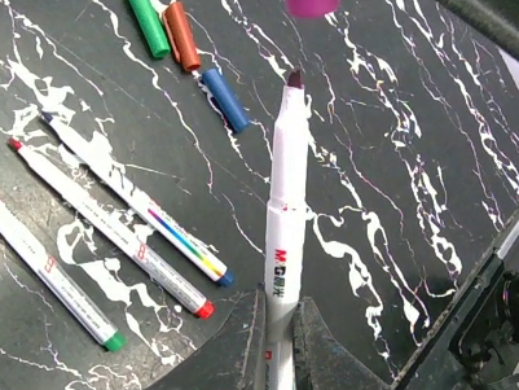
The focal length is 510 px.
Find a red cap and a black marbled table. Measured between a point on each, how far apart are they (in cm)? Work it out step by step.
Red cap: pixel (181, 35), depth: about 31.2 cm
Black marbled table: pixel (425, 188), depth: about 44.4 cm
Offset in the image plane: about 20.2 cm
Depth offset = 44.4 - 31.2 = 13.2 cm
Straight-line distance = sqrt(offset in the image plane^2 + depth offset^2) = sqrt(20.2^2 + 13.2^2) = 24.1 cm
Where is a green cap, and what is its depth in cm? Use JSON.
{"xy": [149, 20], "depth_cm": 30.0}
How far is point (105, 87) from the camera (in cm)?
28.5
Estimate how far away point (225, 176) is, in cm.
32.1
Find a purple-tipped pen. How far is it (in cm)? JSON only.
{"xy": [285, 188], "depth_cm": 12.0}
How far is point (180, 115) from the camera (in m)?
0.311
